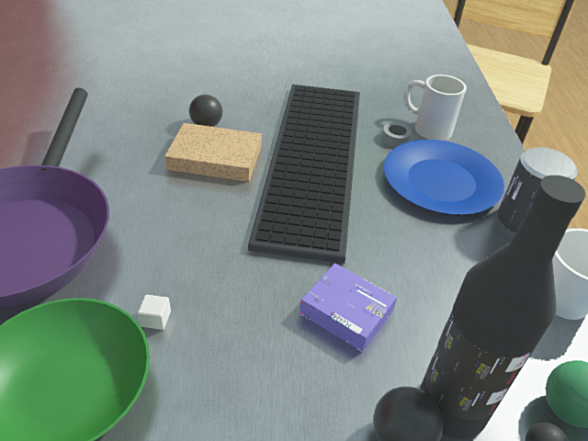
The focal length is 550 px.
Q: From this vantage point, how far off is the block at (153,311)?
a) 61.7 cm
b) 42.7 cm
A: a
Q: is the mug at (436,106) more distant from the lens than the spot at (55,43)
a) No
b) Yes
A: a
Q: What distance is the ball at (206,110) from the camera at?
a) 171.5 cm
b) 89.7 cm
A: b
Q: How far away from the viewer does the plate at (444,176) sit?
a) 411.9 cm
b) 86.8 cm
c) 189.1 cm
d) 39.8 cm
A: b
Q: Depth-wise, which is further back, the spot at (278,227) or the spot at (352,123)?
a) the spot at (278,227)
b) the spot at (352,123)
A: b
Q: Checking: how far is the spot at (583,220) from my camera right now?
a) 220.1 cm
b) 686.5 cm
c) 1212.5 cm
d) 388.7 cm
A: a
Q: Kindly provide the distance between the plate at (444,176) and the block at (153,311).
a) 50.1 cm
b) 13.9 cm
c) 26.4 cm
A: a
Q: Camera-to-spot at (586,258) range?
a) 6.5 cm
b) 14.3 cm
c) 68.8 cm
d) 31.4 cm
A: c
